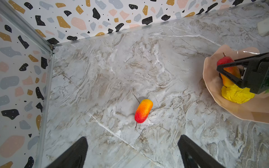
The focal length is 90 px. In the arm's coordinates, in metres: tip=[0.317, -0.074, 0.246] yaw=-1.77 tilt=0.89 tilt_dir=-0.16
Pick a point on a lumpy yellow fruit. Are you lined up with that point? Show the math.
Lumpy yellow fruit: at (236, 94)
Spot straight below the gripper: (136, 136)
Gap right in the picture ≈ 0.310 m
Gap up in the picture ≈ 0.103 m
Picture right, in the arm's axes = (cos(yaw), sin(yaw)) = (cos(-1.77), sin(-1.77)) = (-0.198, -0.980)
Picture up, in the arm's axes = (-sin(yaw), cos(yaw)) = (0.980, -0.198)
Move = gap right · picture right + gap up · picture up = 0.310 · (-0.198, -0.980) + 0.103 · (0.980, -0.198) = (0.040, -0.324) m
Target = tip + move = (0.317, -0.074) + (0.040, -0.324) = (0.357, -0.398) m
Length of the move = √(0.040² + (-0.324)²) = 0.326 m
Lined up (within 0.02 m)? 0.326 ≥ 0.02, so no
